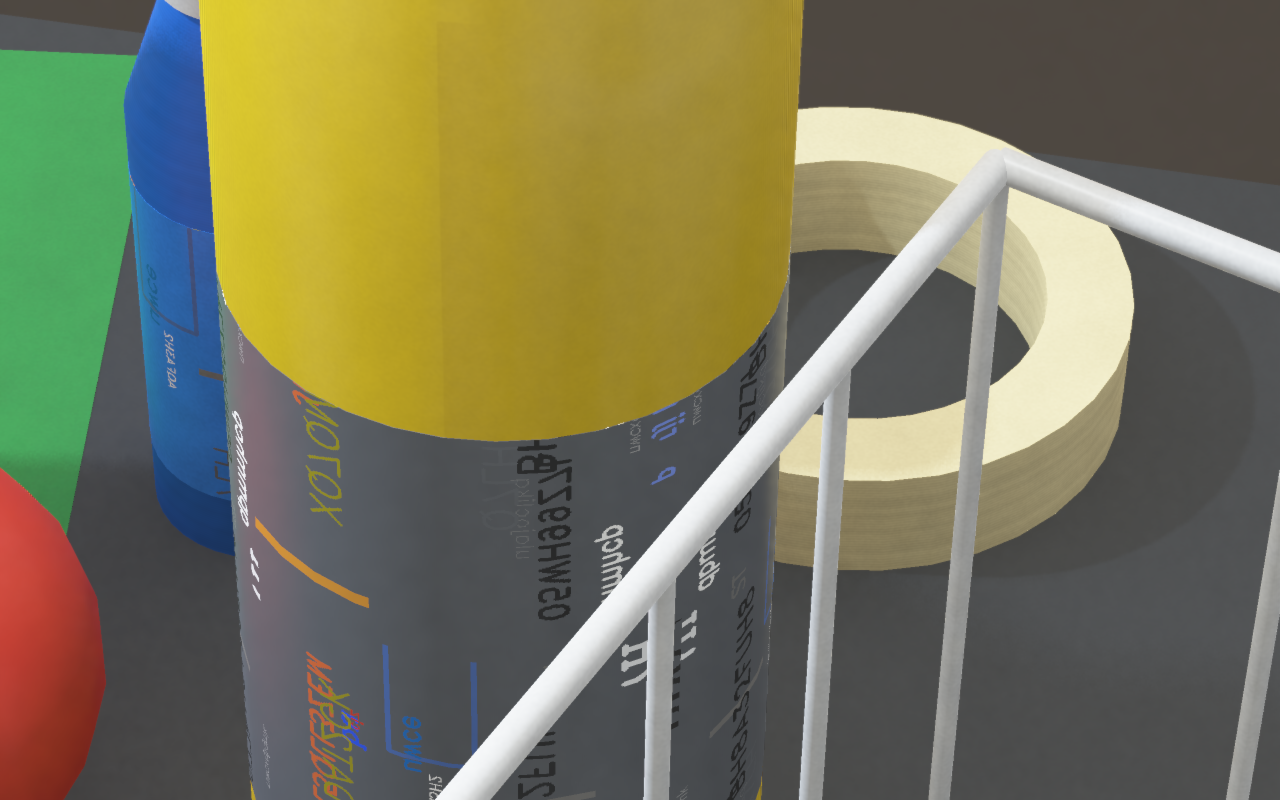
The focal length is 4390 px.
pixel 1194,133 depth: 2395 millimetres.
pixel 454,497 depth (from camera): 650 millimetres.
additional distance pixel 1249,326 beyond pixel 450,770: 201 millimetres.
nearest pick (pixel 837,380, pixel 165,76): Pixel 837,380.
